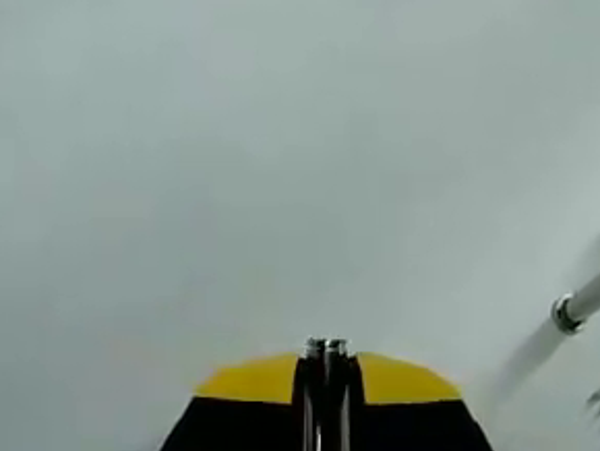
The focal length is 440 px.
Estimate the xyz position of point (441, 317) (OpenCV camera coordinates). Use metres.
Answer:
(0.052, 0.036, 0.155)

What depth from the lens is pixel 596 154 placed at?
19.7cm

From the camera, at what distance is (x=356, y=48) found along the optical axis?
23.8 cm

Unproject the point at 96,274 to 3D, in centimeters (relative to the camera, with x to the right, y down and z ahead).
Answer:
(-8.2, 2.2, 16.3)

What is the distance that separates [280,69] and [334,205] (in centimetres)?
9.3

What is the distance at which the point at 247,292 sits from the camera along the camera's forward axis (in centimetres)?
16.1

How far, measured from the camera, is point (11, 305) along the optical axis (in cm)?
15.3

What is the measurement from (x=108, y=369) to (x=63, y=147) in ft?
0.380

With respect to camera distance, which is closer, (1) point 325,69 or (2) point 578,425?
(2) point 578,425

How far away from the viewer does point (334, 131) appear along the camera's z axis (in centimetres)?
20.4

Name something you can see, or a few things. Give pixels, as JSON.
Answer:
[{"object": "thin metal pin", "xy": [323, 437]}]

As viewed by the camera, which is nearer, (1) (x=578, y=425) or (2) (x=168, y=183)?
(1) (x=578, y=425)

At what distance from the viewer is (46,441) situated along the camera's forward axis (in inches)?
4.98

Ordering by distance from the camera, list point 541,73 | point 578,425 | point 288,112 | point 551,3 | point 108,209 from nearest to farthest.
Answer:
1. point 578,425
2. point 108,209
3. point 288,112
4. point 541,73
5. point 551,3

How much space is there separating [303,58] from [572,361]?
0.204 meters

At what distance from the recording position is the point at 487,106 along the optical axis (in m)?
0.214

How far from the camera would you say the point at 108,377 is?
0.142m

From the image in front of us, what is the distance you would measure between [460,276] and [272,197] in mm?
84
